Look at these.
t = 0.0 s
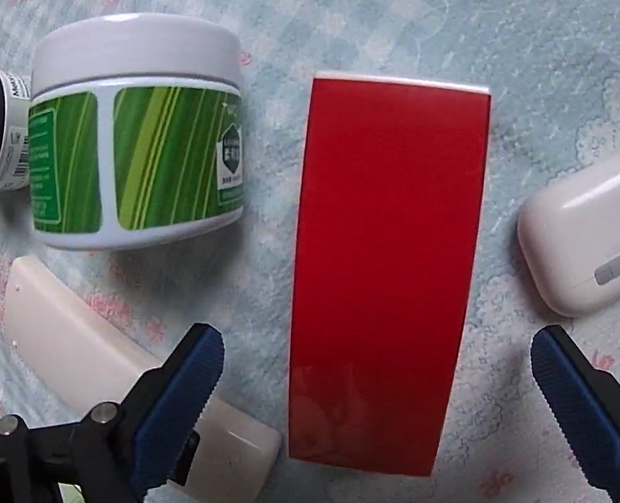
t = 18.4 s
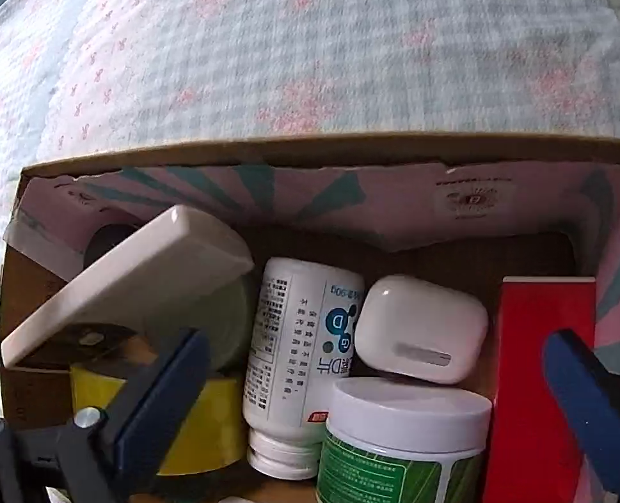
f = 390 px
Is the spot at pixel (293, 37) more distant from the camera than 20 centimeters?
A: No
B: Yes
B
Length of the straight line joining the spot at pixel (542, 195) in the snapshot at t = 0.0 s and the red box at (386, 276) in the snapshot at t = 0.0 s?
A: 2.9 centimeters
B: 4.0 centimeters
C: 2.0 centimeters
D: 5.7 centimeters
D
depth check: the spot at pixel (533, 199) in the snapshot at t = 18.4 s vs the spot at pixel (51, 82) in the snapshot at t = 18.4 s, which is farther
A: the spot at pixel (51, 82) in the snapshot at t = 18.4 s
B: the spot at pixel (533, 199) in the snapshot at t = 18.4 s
A
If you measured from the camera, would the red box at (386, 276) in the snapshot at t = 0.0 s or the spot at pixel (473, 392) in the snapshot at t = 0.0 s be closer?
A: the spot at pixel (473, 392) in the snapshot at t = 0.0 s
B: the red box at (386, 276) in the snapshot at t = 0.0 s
B
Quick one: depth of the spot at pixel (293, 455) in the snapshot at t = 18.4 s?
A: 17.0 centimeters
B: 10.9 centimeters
A
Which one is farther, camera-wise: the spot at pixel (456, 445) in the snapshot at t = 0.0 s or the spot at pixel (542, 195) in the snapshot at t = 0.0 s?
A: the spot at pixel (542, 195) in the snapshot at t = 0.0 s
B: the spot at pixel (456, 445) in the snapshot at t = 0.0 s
B
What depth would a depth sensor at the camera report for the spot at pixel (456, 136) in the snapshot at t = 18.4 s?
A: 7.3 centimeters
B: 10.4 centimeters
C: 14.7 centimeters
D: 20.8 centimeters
B
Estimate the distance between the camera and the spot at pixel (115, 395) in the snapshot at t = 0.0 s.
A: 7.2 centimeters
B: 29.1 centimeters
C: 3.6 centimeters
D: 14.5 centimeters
D
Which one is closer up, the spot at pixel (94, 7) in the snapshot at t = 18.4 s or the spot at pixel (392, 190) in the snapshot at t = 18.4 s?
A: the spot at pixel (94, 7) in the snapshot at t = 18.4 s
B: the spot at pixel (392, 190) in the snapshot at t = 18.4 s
B
